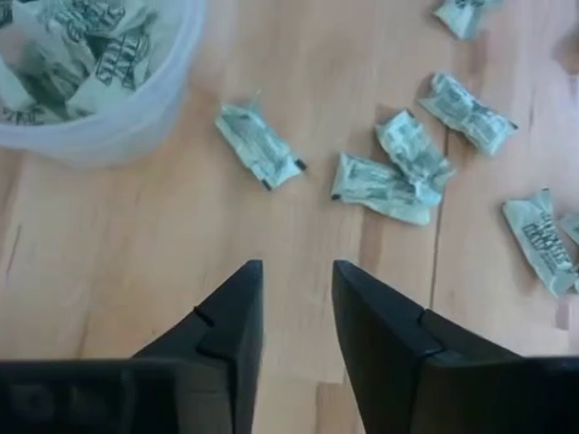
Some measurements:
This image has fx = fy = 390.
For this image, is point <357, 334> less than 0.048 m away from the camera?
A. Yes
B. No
B. No
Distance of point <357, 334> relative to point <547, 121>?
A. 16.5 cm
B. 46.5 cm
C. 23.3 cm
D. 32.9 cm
C. 23.3 cm
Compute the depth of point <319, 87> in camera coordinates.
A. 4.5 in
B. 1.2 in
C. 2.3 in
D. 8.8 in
D. 8.8 in
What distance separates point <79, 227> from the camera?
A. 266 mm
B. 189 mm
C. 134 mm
B. 189 mm
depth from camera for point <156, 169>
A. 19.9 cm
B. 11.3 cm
A. 19.9 cm
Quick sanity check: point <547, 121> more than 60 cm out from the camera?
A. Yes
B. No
B. No
